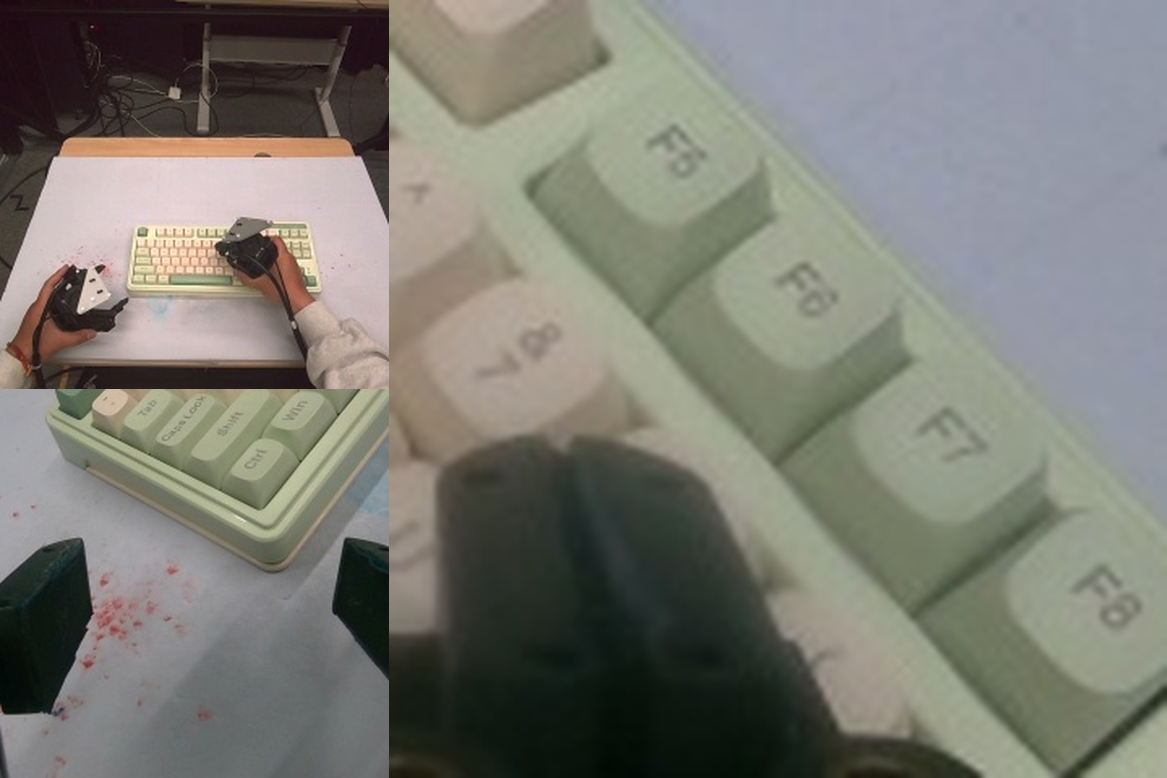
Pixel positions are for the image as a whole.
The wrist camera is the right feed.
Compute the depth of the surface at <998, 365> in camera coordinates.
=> Roughly 0.142 m.
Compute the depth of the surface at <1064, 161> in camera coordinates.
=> Roughly 0.224 m.
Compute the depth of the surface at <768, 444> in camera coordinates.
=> Roughly 0.136 m.
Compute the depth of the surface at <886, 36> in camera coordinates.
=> Roughly 0.227 m.
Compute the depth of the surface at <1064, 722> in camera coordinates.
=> Roughly 0.128 m.
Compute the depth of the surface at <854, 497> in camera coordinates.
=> Roughly 0.133 m.
